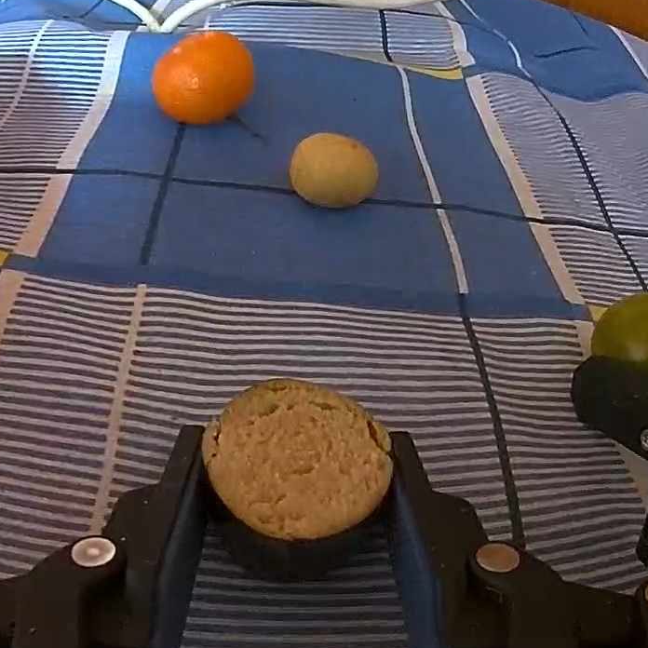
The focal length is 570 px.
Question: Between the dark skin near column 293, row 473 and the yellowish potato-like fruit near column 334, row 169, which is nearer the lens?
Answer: Looks like the dark skin.

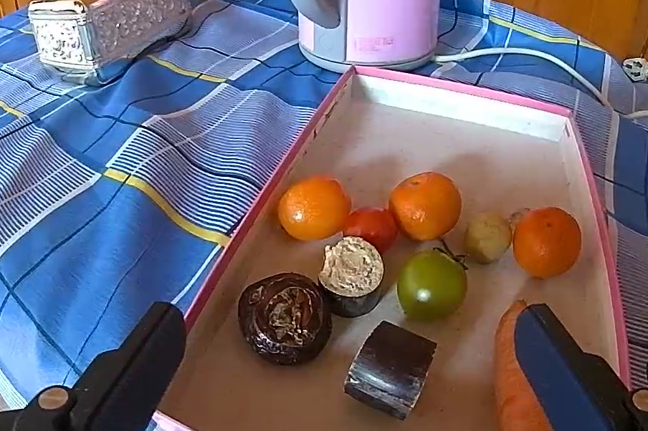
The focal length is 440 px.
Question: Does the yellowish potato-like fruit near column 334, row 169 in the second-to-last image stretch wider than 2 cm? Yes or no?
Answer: Yes.

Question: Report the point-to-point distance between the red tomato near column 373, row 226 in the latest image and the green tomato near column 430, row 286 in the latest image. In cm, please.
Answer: approx 5 cm

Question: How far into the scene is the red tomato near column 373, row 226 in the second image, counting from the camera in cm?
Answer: Close to 22 cm.

